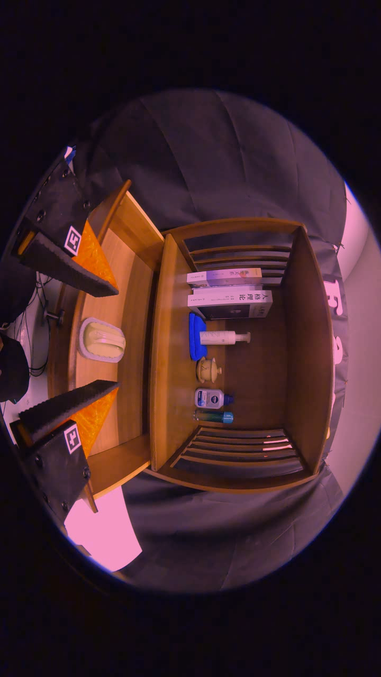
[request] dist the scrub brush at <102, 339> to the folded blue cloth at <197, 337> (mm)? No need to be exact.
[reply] 300mm
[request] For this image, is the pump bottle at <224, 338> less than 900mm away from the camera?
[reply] yep
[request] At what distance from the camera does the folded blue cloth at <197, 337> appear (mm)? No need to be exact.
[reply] 490mm
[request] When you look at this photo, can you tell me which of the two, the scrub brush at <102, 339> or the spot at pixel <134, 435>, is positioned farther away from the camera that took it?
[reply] the spot at pixel <134, 435>
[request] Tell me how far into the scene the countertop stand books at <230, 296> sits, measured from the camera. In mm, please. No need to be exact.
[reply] 442mm
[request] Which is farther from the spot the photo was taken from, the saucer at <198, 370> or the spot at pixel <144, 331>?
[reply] the saucer at <198, 370>
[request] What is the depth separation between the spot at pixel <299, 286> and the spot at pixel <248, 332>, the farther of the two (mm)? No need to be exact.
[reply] 145mm
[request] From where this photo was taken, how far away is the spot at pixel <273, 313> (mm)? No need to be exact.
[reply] 562mm
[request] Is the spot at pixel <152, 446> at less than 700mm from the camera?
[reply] yep
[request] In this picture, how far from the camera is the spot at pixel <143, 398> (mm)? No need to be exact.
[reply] 447mm
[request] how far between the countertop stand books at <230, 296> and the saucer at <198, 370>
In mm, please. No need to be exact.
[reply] 249mm
